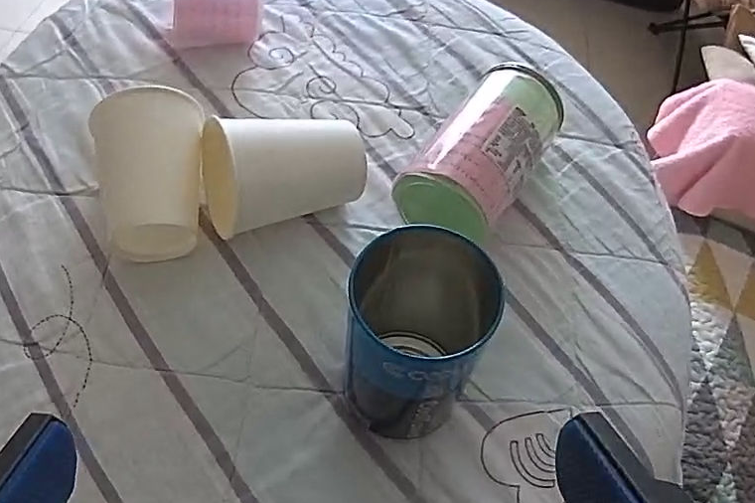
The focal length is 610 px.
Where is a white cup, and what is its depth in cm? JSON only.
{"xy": [281, 176], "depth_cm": 34.3}
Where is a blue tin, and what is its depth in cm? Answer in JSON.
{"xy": [421, 331], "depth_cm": 30.5}
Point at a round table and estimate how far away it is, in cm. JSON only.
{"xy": [225, 487], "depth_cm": 30.0}
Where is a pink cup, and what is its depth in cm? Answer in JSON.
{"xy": [215, 7], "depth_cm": 42.7}
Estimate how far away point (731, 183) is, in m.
0.772
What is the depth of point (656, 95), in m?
1.581
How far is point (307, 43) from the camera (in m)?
0.479
